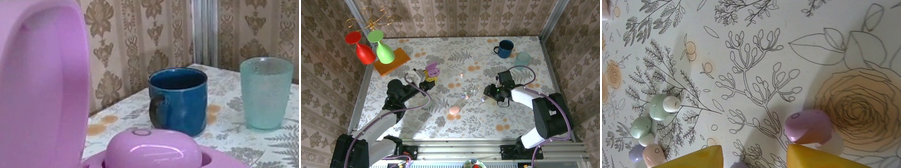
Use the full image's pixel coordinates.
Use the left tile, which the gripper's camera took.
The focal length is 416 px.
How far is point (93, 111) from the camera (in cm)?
75.0
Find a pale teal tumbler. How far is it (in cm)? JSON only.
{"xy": [268, 93], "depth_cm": 60.0}
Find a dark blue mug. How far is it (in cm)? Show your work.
Location: (177, 99)
Opposite edges: (150, 102), (207, 102)
Span in the image = 207 - 150 = 57 px
Real span ≈ 8.5 cm
Distance from the camera = focal length · real span / span in the image = 416 · 8.5 / 57 = 62.0 cm
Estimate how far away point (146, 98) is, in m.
0.778
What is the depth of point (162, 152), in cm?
8.6
